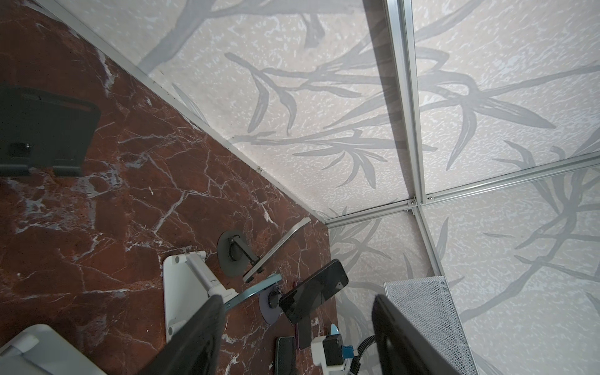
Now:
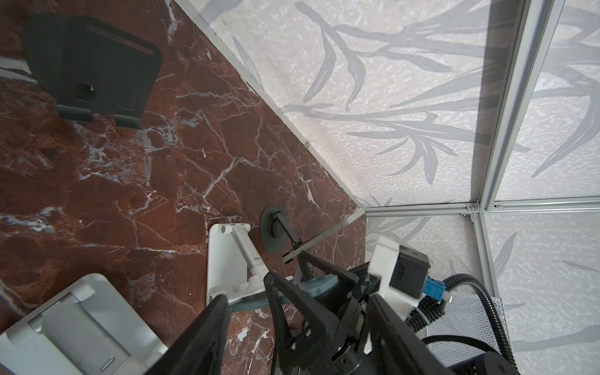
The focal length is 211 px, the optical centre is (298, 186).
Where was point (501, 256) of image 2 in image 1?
[440, 240]
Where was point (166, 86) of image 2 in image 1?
[107, 134]
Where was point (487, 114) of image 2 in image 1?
[397, 125]
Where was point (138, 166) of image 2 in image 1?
[81, 212]
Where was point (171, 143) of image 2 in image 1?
[115, 186]
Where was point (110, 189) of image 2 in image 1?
[51, 238]
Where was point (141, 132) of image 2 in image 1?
[83, 179]
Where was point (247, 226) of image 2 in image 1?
[203, 253]
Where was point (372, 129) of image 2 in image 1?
[313, 148]
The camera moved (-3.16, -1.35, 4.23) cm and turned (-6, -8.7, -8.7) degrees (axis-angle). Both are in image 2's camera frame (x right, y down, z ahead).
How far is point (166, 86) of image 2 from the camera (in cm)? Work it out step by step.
Same point in image 1: (107, 134)
Lens distortion: small, but non-square pixels can throw off triangulation
Depth ≈ 25.9 cm
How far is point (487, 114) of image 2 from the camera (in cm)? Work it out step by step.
Same point in image 1: (397, 125)
Lens distortion: small
With the camera's turn undone = (397, 125) rotated by (6, 8.7, 8.7) degrees = (455, 114)
Shift in x = 455 - 487 = -32 px
Pixels from centre = 455 - 298 = 157 px
Depth = (focal length * move right - pixels from centre * move ahead) / shift = (211 * (-3.16) - 157 * 4.23) / (-32) = (-666.76 - 664.11) / (-32) = -1330.87 / (-32) = 41.6 cm
